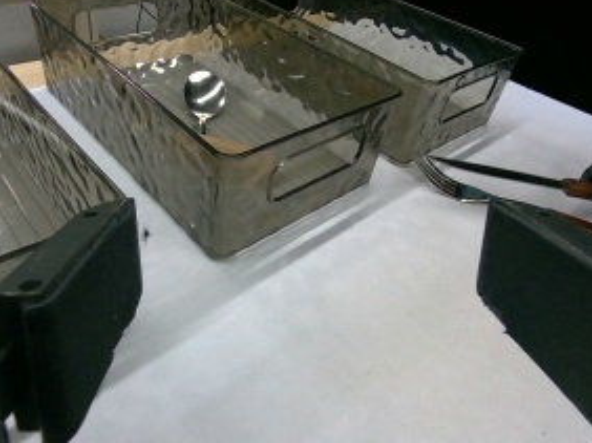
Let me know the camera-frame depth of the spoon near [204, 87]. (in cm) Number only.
38.4

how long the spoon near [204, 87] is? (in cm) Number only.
5.3

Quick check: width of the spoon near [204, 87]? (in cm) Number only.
3.0

